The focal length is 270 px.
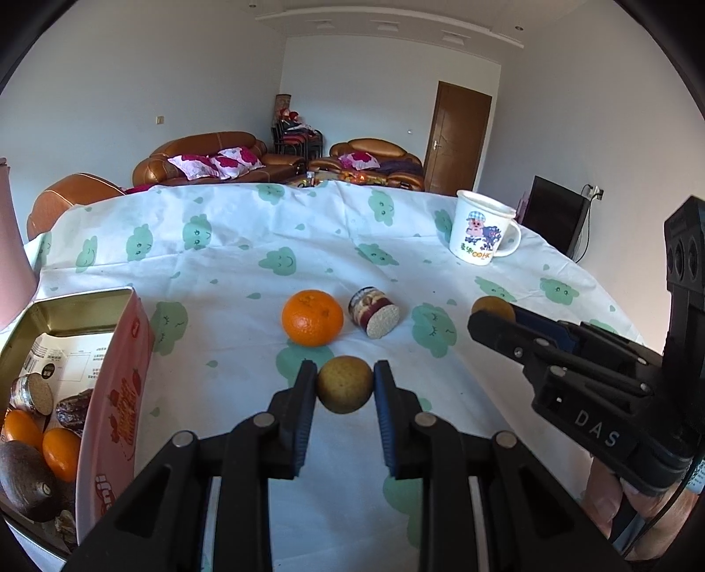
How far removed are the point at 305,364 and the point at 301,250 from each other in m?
0.235

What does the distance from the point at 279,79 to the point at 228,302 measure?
4.950 meters

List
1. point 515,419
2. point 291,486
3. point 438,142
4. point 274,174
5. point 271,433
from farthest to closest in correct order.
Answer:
point 438,142 > point 274,174 > point 515,419 > point 291,486 > point 271,433

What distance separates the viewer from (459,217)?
1.201 ft

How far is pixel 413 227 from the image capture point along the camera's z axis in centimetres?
42.5

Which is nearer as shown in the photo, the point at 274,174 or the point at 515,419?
the point at 515,419

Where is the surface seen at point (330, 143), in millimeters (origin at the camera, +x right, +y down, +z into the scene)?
(-231, -2570, 3858)

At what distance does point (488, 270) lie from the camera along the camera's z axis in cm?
37.2

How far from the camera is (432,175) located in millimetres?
3859

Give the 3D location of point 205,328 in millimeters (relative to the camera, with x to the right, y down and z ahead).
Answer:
(-115, 22, 201)

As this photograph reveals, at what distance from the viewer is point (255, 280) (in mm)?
268

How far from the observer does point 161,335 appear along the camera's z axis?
18.7 centimetres

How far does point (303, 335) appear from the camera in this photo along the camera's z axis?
0.192 m

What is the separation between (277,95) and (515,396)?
5.053 metres

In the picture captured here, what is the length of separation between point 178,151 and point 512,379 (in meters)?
2.937

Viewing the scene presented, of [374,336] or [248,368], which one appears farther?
[374,336]

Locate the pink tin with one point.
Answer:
(116, 387)

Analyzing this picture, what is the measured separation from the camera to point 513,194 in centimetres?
275.1
